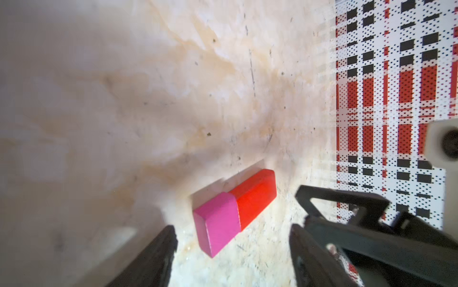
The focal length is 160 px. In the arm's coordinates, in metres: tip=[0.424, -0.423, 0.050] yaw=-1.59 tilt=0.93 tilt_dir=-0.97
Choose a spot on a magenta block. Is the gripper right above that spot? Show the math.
Magenta block: pixel (217, 220)
Where the gripper would land: (211, 223)
Error right in the image ≈ 0.005 m
Error up in the image ≈ -0.001 m
Image right, in the arm's axes = (cos(yaw), sin(yaw)) = (cos(-1.59), sin(-1.59)) = (-0.019, -1.000)
Image up, in the arm's axes = (-sin(yaw), cos(yaw)) = (1.000, -0.019)
Move = error right × image right + error up × image up = 0.005 × (-0.019, -1.000) + (-0.001) × (1.000, -0.019) = (-0.001, -0.005) m
Target = tip + move = (0.424, -0.423) + (-0.001, -0.005) = (0.423, -0.428) m
Distance to move = √((-0.001)² + (-0.005)²) = 0.005 m
Lined up (within 0.02 m)? 0.005 < 0.02, so yes
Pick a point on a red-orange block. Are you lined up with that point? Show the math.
Red-orange block: pixel (255, 193)
Where the gripper would land: (211, 223)
Error right in the image ≈ 0.050 m
Error up in the image ≈ 0.008 m
Image right, in the arm's axes = (cos(yaw), sin(yaw)) = (cos(-1.59), sin(-1.59)) = (-0.019, -1.000)
Image up, in the arm's axes = (-sin(yaw), cos(yaw)) = (1.000, -0.019)
Move = error right × image right + error up × image up = 0.050 × (-0.019, -1.000) + 0.008 × (1.000, -0.019) = (0.007, -0.050) m
Target = tip + move = (0.424, -0.423) + (0.007, -0.050) = (0.431, -0.473) m
Distance to move = √(0.007² + (-0.050)²) = 0.050 m
Lined up (within 0.02 m)? 0.050 ≥ 0.02, so no
